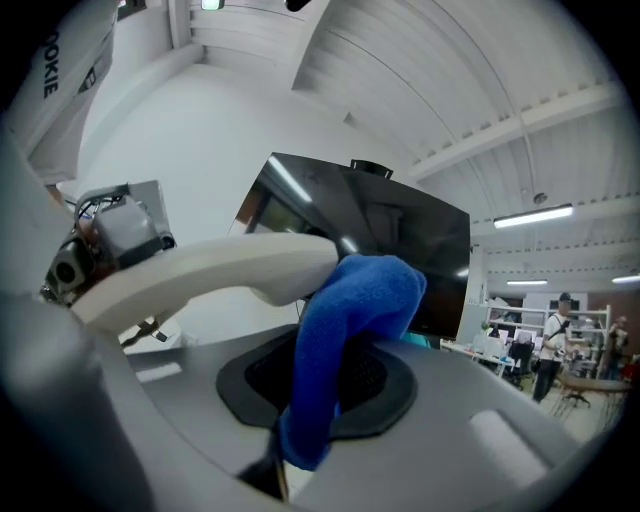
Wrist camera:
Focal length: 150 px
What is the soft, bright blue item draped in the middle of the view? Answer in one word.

Cloth

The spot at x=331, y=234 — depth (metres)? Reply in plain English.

It's about 0.651 m away.

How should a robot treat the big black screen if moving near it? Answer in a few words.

Keep clear; avoid bumping it.

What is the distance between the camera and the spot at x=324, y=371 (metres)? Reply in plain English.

Roughly 0.074 m from the viewpoint.

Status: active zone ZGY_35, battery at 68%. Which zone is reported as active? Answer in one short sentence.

The active zone is ZGY_35.

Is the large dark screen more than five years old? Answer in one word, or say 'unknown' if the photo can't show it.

Unknown

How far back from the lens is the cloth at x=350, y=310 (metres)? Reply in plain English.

The camera is 0.072 m from the cloth at x=350, y=310.

